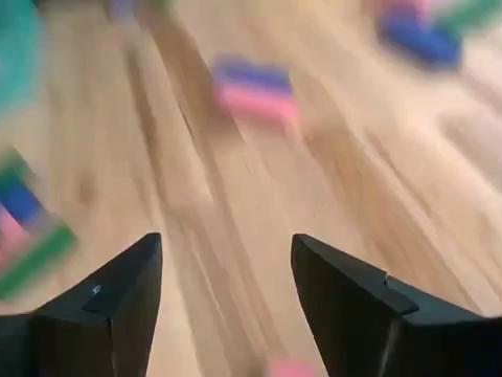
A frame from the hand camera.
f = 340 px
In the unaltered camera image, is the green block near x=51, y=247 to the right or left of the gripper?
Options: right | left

left

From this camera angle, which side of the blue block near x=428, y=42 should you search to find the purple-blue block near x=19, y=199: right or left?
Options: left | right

left

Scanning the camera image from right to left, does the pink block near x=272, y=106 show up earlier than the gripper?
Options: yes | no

yes

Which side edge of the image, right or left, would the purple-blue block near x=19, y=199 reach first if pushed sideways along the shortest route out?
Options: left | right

left

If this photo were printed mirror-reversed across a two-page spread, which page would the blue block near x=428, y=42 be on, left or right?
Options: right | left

left

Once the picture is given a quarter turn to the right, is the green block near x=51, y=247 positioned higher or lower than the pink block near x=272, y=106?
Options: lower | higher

higher

